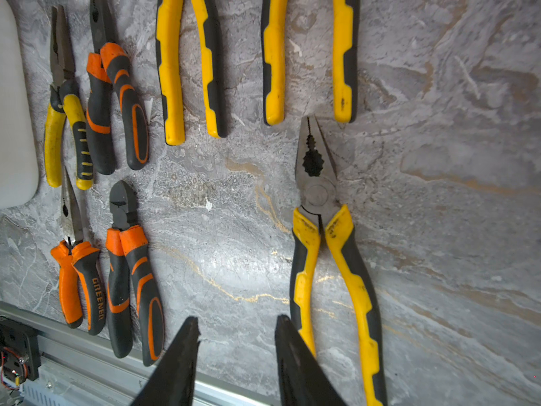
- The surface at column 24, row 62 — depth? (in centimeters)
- 22.2 cm
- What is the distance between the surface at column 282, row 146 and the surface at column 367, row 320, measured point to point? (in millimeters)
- 111 mm
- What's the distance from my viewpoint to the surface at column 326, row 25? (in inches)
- 5.6 in
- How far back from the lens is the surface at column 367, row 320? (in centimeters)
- 14.1 cm
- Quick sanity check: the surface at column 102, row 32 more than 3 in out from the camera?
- Yes
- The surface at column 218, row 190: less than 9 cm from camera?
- No
